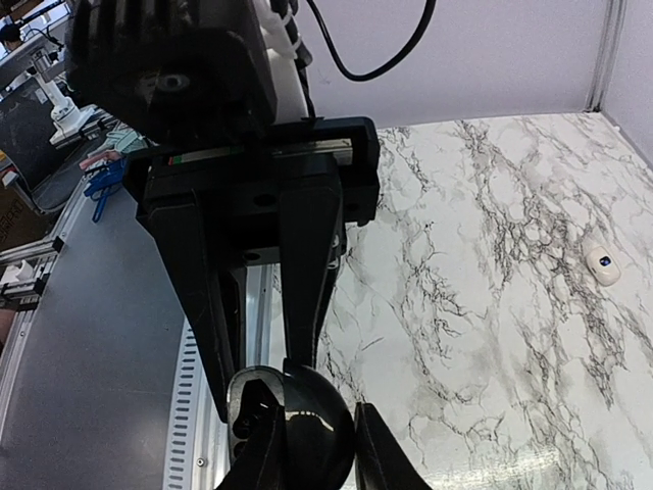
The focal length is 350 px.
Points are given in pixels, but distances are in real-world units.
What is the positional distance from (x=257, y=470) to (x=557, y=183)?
587 millimetres

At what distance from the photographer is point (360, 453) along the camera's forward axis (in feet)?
0.260

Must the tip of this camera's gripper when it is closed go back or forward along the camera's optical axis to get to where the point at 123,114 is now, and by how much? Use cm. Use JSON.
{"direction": "back", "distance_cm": 3.0}

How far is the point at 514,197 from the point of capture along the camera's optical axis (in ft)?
1.539

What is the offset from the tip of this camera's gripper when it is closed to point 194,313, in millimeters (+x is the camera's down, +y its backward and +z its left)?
(-28, -16, 42)

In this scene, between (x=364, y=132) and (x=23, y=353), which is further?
(x=23, y=353)

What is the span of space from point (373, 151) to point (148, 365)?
16.96 inches

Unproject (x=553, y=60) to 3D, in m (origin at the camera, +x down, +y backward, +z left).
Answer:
(-0.388, -0.562, -0.504)

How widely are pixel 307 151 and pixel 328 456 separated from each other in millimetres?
97

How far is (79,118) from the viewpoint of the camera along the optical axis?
1.026 meters

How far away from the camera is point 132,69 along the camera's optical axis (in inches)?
1.91

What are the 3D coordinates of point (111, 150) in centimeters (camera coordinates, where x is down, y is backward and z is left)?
(-22.3, -73.3, 49.9)

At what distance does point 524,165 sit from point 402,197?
0.743ft

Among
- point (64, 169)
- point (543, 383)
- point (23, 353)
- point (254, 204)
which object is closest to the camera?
point (254, 204)

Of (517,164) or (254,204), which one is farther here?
(517,164)

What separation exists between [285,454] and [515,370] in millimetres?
341

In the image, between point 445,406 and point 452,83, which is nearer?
point 445,406

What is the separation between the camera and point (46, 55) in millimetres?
572

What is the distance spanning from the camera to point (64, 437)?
361mm

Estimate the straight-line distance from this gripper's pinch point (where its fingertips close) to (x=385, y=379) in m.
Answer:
0.285

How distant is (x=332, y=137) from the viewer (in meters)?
0.125

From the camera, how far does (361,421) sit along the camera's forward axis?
0.082 metres

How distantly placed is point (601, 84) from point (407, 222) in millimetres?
633

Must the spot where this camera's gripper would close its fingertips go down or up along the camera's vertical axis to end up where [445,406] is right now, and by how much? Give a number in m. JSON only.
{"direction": "down", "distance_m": 0.117}

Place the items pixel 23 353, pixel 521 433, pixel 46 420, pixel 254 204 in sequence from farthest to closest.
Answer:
pixel 23 353, pixel 46 420, pixel 521 433, pixel 254 204

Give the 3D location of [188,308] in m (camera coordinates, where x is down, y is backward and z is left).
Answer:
(0.022, -0.110, 0.043)

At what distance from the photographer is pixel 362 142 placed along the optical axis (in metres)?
0.126
